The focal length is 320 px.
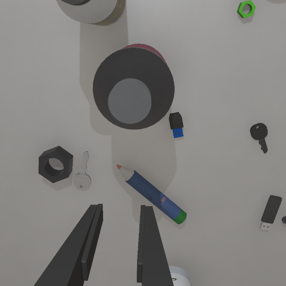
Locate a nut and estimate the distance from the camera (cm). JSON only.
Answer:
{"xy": [51, 171], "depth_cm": 41.5}

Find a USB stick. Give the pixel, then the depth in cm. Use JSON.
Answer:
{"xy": [270, 212], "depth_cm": 42.9}

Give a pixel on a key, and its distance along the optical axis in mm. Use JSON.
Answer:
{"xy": [259, 134], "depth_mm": 399}

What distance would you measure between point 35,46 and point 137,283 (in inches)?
14.21

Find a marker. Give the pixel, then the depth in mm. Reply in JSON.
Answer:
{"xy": [153, 195], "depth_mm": 413}

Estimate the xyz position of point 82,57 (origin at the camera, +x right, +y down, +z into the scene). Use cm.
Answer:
(-7.1, -10.1, 37.7)

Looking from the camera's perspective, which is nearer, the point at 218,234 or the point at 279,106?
the point at 279,106

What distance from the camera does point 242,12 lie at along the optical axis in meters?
0.350

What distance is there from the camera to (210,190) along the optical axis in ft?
1.407

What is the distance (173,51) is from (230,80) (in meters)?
0.077

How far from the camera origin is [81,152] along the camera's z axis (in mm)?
416

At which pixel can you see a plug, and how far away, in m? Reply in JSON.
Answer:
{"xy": [176, 124], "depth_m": 0.393}

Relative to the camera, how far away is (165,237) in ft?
1.491

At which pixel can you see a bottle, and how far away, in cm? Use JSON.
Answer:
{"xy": [133, 91], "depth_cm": 21.8}

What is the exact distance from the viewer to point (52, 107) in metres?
0.398

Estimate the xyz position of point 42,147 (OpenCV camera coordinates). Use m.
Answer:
(-0.130, 0.006, 0.415)

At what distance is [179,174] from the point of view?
0.423 metres

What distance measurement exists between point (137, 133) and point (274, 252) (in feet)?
0.859

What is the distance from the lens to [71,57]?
0.378m

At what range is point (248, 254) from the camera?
0.460 m

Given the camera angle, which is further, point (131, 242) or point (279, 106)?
point (131, 242)

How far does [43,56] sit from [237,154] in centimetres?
26.7
